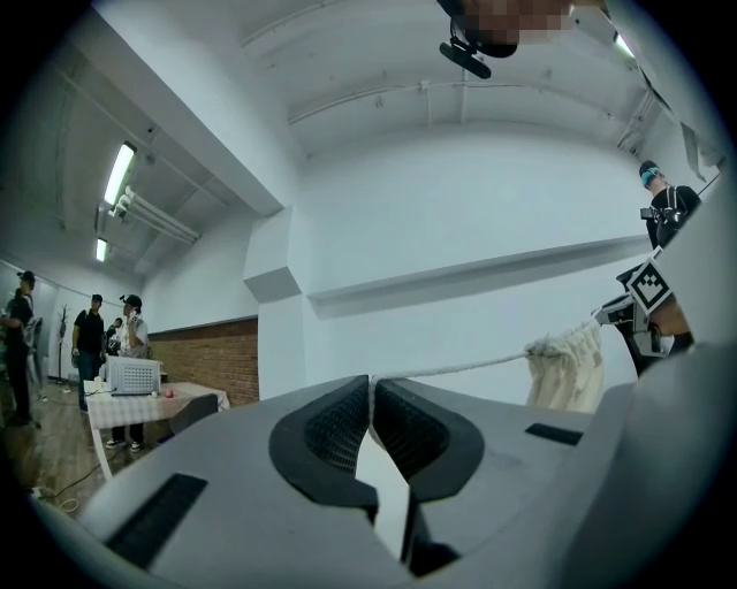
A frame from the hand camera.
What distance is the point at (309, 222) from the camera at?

135.2 cm

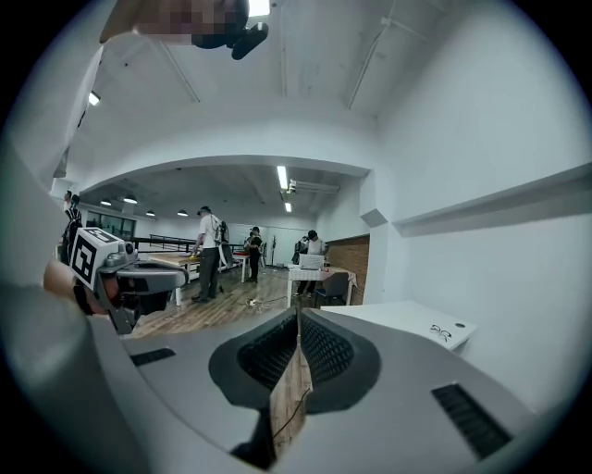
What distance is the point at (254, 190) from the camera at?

491.5 cm

